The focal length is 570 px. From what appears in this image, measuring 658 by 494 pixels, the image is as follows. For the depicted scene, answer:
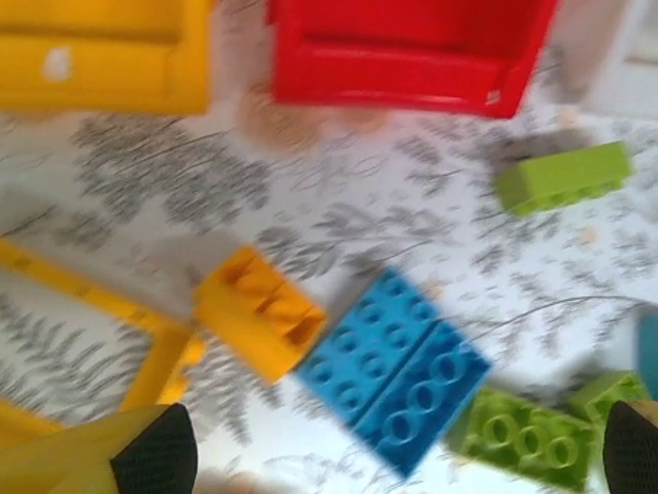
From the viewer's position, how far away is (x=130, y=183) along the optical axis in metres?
0.256

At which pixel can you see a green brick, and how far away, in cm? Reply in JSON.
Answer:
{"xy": [527, 438], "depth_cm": 25.1}

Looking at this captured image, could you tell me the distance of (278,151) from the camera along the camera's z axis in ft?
0.889

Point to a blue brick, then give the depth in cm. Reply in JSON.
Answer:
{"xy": [397, 369], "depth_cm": 24.2}

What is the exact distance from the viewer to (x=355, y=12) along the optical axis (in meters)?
0.290

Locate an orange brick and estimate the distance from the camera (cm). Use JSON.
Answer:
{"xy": [256, 311], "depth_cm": 22.9}

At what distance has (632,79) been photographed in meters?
0.269

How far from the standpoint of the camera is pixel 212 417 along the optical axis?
245mm

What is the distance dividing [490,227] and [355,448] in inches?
4.96

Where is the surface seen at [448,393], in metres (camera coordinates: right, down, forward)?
(0.052, 0.064, 0.245)

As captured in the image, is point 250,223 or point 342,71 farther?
point 250,223

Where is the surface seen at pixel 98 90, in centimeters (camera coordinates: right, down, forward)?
(-8.8, -6.0, 22.4)

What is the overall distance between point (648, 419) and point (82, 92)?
0.220 metres

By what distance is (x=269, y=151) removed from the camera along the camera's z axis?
0.887ft

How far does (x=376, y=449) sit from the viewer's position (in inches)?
9.19

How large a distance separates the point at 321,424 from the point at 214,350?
57 millimetres

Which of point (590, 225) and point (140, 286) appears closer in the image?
point (140, 286)

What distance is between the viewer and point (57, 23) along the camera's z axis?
0.852ft

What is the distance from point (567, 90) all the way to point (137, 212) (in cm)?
23.9

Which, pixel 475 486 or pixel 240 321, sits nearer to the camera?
pixel 240 321
